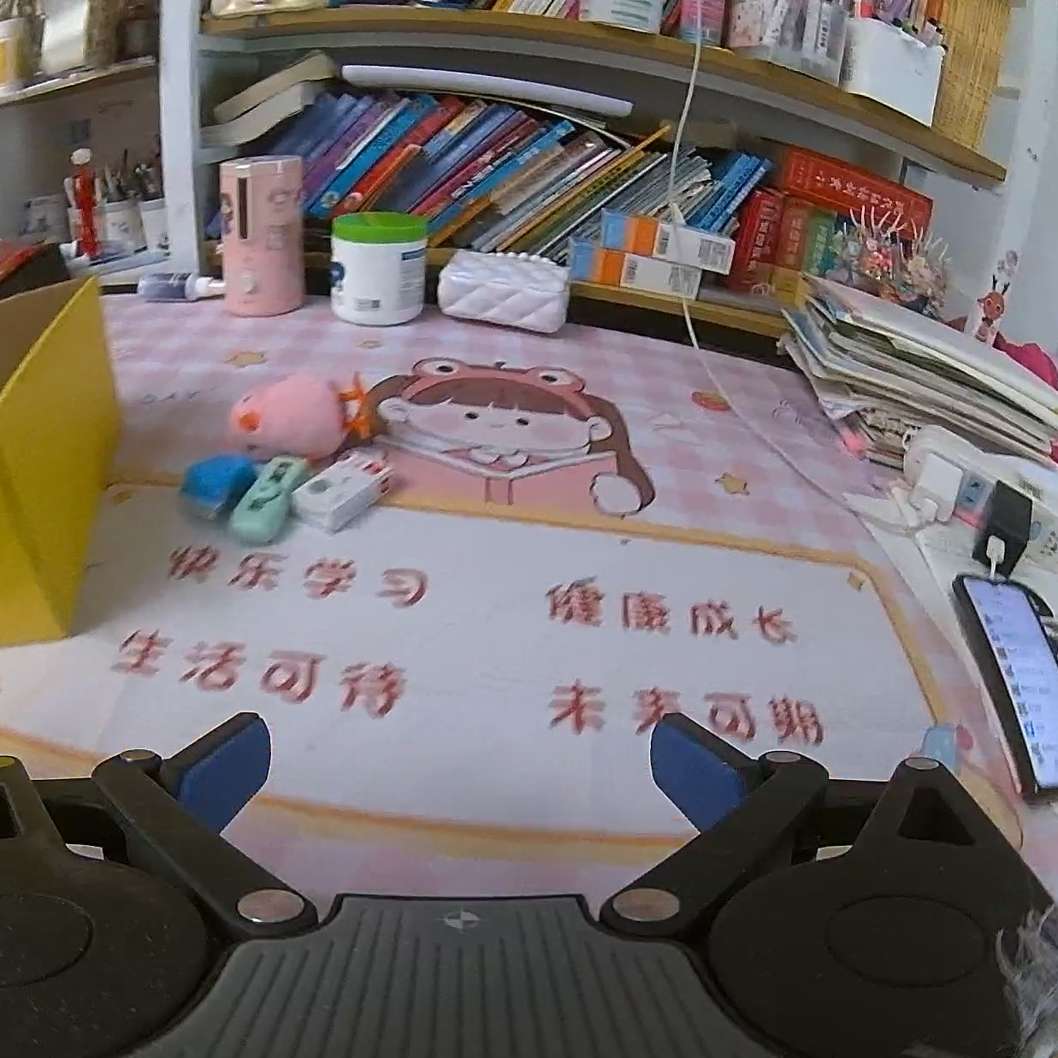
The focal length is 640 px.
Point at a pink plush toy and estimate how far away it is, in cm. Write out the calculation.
Pixel: (288, 416)
Opposite edges: (230, 416), (369, 416)
Span in the image = 369 − 230 = 139 px
Real span ≈ 8.7 cm
Distance from the camera = focal length × real span ÷ span in the image = 640 × 8.7 ÷ 139 = 40.1 cm
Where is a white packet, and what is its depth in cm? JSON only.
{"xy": [344, 493], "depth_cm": 35.0}
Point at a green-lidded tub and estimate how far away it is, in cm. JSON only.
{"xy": [378, 270], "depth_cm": 54.6}
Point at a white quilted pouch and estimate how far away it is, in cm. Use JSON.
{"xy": [502, 292], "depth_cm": 56.9}
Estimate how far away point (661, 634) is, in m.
0.309
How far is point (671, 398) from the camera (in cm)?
52.2
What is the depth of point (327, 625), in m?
0.297
